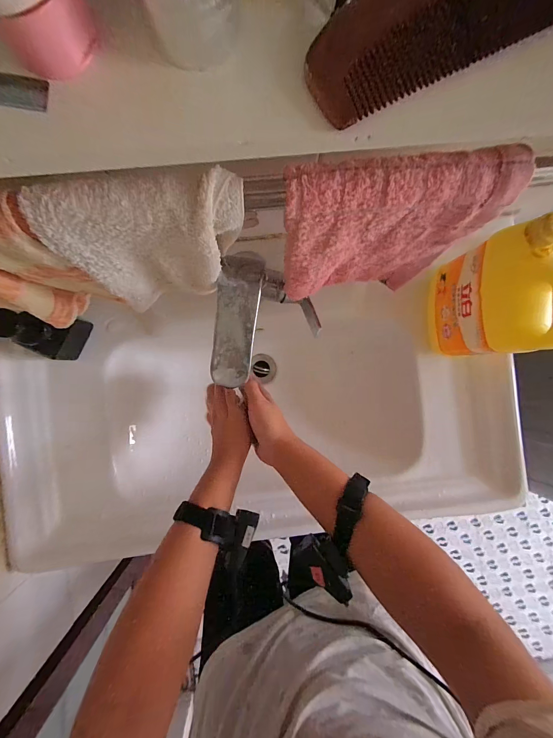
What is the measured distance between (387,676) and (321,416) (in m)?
0.366

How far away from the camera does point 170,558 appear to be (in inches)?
13.57

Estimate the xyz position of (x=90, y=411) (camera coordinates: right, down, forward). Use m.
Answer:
(-0.315, 0.071, 0.530)

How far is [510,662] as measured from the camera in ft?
0.853

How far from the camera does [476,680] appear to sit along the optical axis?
0.264 m

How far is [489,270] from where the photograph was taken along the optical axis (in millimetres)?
374

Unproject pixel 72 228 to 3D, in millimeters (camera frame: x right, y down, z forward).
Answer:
(-132, -91, 202)

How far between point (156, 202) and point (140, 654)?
38.2 centimetres

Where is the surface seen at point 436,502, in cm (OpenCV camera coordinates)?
(25.8, 21.5, 50.3)

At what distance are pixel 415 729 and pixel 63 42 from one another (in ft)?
1.930

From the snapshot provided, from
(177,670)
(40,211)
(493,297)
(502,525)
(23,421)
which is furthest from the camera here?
(502,525)

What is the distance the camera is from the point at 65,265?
0.243 metres

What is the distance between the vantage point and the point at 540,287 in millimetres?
328

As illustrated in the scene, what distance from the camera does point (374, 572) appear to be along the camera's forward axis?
0.333 meters

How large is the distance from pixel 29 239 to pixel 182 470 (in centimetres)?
46.3

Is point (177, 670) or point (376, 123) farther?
point (177, 670)

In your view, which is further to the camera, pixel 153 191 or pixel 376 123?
pixel 153 191

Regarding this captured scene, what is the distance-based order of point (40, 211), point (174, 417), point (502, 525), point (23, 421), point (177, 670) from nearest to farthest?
point (40, 211) → point (177, 670) → point (23, 421) → point (174, 417) → point (502, 525)

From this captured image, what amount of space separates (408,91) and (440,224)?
14.2 cm

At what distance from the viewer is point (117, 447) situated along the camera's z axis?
0.529 m

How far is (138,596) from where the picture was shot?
31.8cm

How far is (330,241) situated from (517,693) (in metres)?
0.393

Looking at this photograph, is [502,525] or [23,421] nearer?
[23,421]
